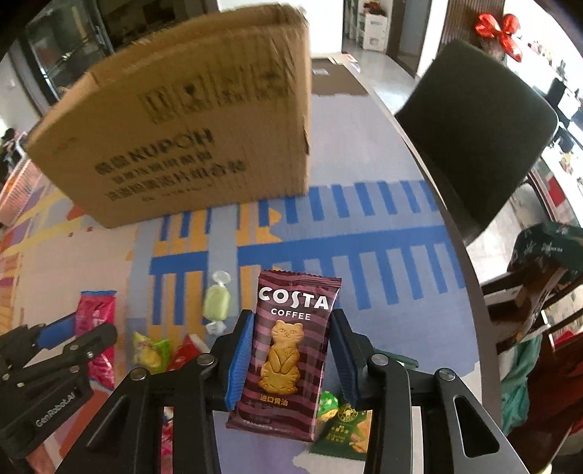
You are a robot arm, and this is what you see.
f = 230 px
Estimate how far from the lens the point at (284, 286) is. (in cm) 12.2
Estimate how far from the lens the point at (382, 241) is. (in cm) 18.6
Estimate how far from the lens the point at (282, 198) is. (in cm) 21.1
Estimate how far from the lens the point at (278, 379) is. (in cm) 9.5
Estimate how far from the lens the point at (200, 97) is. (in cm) 10.4
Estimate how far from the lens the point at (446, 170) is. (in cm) 49.6
